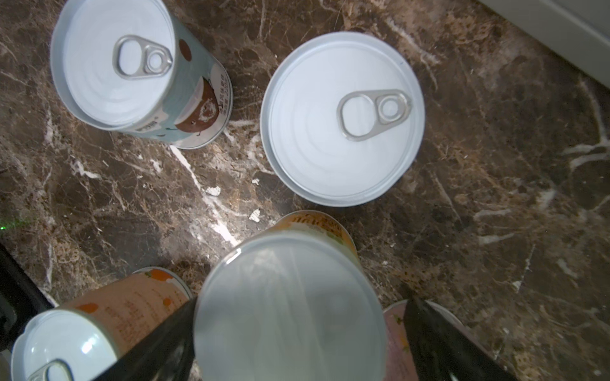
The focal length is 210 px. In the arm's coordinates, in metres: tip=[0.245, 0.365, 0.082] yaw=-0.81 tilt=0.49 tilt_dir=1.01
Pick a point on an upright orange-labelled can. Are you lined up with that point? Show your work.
Upright orange-labelled can: at (290, 290)
Spot straight below the gripper: (302, 309)
Error right in the image ≈ -0.002 m
Error up in the image ≈ 0.015 m
Image right, in the arm's axes = (cos(yaw), sin(yaw)) = (cos(-0.81), sin(-0.81)) = (0.689, -0.724)
Image up, in the arm's axes = (-sin(yaw), cos(yaw)) = (0.724, 0.689)
Move = error right · image right + error up · image up = -0.002 · (0.689, -0.724) + 0.015 · (0.724, 0.689) = (0.009, 0.012) m
New position = tip + move = (0.245, 0.365) + (0.009, 0.012) = (0.254, 0.377) m
Length of the move = √(0.009² + 0.012²) = 0.015 m
Lined up (within 0.02 m)? 0.015 < 0.02, so yes
